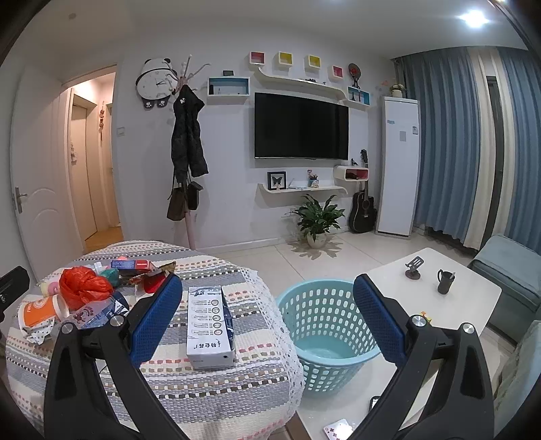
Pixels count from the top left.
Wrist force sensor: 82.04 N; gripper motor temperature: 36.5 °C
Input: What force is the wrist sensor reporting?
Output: 82.04 N
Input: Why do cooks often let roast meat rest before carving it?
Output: Resting helps the meat keep its juices when it is cut.
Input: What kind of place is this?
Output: A living room.
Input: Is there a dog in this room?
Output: No, there isn't.
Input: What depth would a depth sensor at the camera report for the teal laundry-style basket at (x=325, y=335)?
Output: Approximately 0.54 m.
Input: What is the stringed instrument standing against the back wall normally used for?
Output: A guitar is normally used for playing music.
